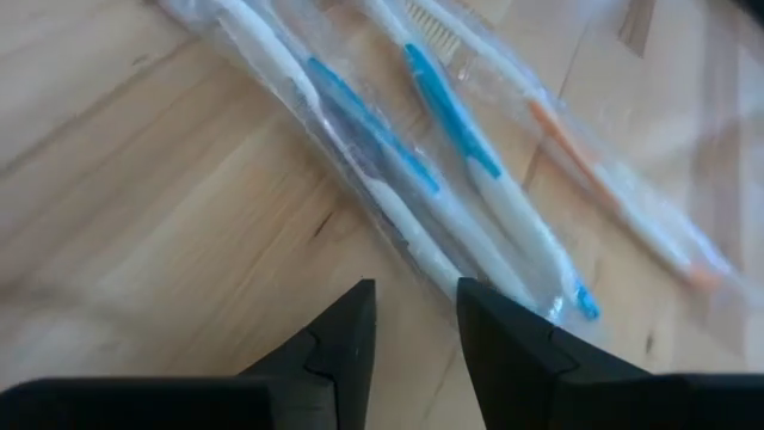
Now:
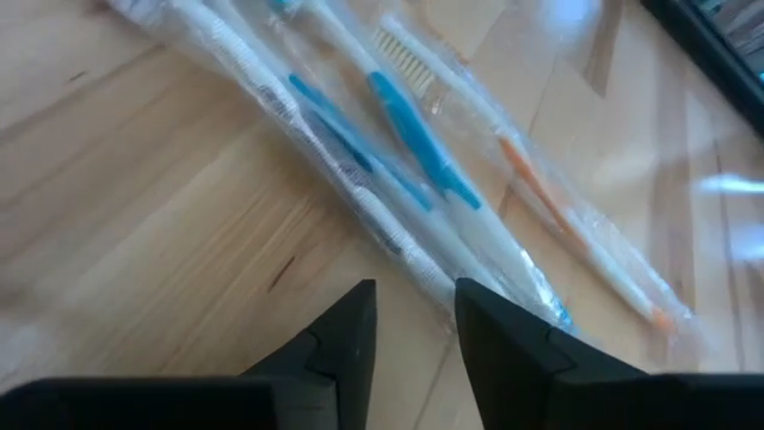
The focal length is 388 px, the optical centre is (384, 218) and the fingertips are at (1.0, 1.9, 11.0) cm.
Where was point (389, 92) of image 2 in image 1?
[417, 59]
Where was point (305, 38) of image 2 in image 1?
[340, 10]
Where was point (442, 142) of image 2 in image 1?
[466, 108]
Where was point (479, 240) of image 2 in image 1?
[499, 209]
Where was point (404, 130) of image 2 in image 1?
[430, 98]
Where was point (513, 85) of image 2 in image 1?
[542, 48]
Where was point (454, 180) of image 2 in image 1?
[475, 148]
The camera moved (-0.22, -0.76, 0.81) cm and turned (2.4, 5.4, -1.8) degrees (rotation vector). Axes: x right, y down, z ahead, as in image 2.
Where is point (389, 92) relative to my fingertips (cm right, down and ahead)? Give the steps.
Same point in image 1: (417, 59)
Lens distortion: small, but there's too little parallax to triangulate reliably
Depth ≈ 13.8 cm
Right of the camera = (x - centre x) · depth / focal length = (389 - 384) · 13.8 / 388 = 0.2 cm
Down from the camera = (y - centre y) · depth / focal length = (92 - 218) · 13.8 / 388 = -4.5 cm
From the fingertips = (right, down, depth) - fingertips = (0.2, -4.5, 13.8) - (1.0, 1.9, 11.0) = (-0.8, -6.4, 2.8) cm
If I closed now, would that point be between the fingertips? no
